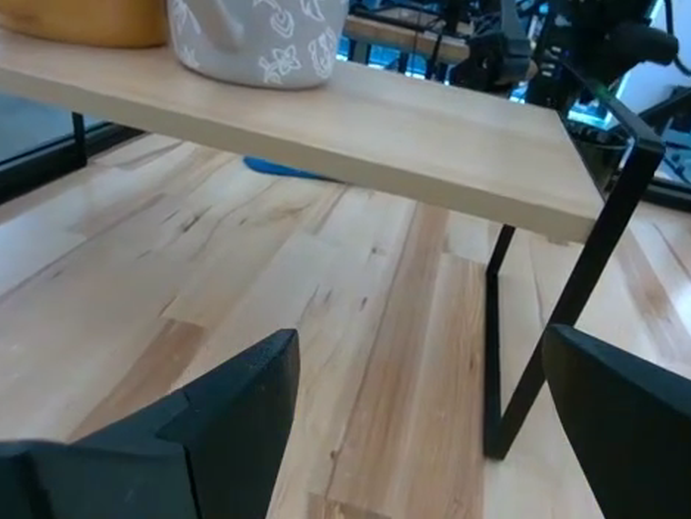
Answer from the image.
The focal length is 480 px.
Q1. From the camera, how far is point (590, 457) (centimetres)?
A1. 8.4 cm.

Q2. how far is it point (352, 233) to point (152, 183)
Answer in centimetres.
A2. 19.3 cm.

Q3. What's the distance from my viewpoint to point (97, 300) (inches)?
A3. 12.3 in.

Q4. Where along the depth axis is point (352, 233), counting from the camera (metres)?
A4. 0.440 m.

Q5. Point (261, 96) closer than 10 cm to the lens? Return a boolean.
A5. False

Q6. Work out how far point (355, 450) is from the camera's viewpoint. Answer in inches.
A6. 9.8 in.

